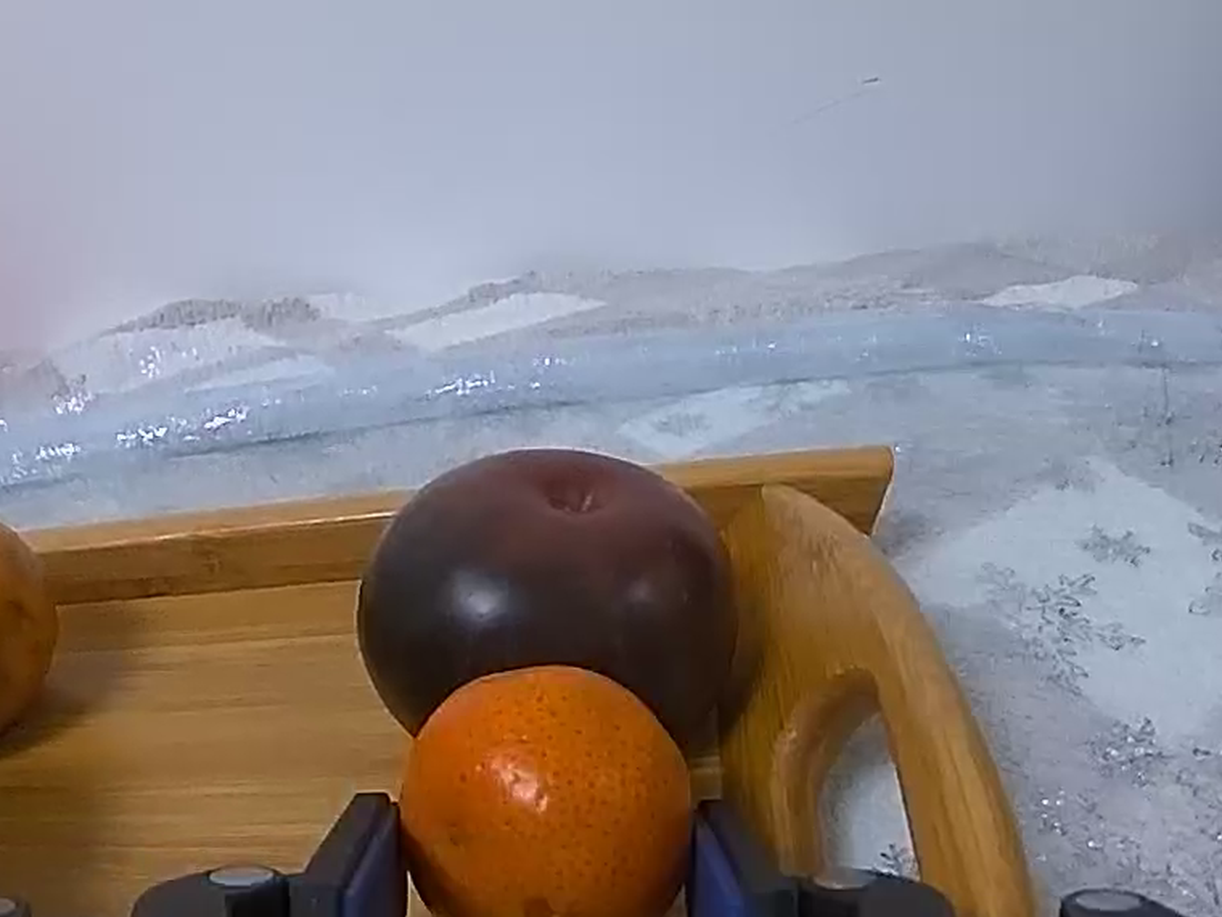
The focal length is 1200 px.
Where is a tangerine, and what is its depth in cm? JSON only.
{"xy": [545, 795], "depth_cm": 12.9}
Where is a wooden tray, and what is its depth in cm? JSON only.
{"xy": [206, 723], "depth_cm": 23.5}
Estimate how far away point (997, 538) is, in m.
0.268
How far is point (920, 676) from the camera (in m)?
0.167
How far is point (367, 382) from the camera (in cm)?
39.1
